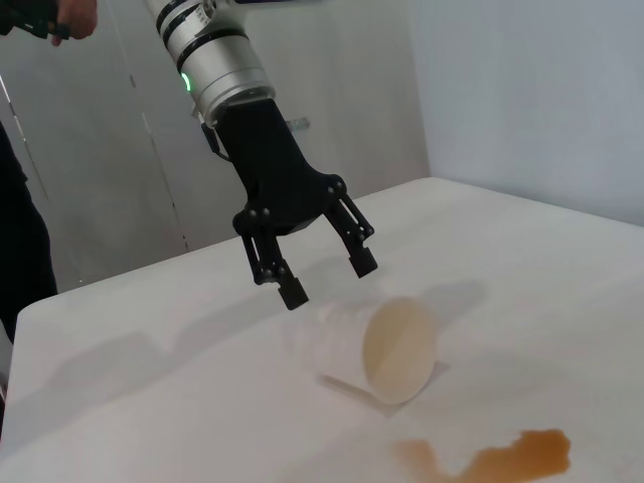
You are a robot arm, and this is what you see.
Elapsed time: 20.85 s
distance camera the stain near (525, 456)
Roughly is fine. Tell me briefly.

Roughly 0.34 meters from the viewpoint.

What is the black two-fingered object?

A robot gripper

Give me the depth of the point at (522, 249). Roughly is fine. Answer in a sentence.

Its depth is about 0.60 meters.

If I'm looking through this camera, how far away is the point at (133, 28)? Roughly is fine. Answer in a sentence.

The camera is 1.54 meters from the point at (133, 28).

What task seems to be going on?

Robot picking up a fallen cup

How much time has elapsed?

20.85 s

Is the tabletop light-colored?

Yes, the tabletop is light-colored.

